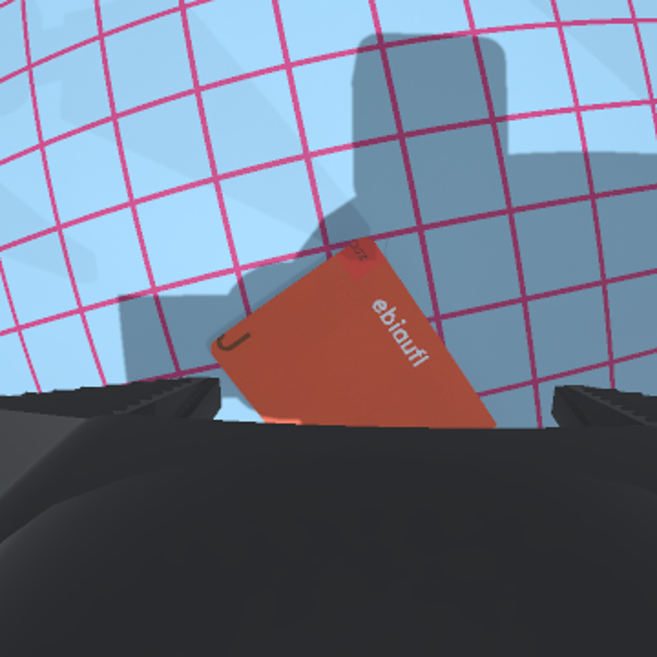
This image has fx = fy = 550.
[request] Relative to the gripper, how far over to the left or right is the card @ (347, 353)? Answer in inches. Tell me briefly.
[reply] Measured left/right from the fingertips, the card @ (347, 353) sits 0.4 inches left.
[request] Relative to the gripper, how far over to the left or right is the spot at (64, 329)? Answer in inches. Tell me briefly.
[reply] Measured left/right from the fingertips, the spot at (64, 329) sits 3.7 inches left.
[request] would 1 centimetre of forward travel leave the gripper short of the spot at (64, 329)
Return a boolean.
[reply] true
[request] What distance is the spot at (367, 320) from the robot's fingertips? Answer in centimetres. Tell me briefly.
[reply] The distance from the fingertips to the spot at (367, 320) is 2.9 centimetres.
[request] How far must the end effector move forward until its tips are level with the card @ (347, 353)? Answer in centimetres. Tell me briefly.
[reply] The remaining forward travel before the fingers are even with the card @ (347, 353) is 2.6 centimetres.
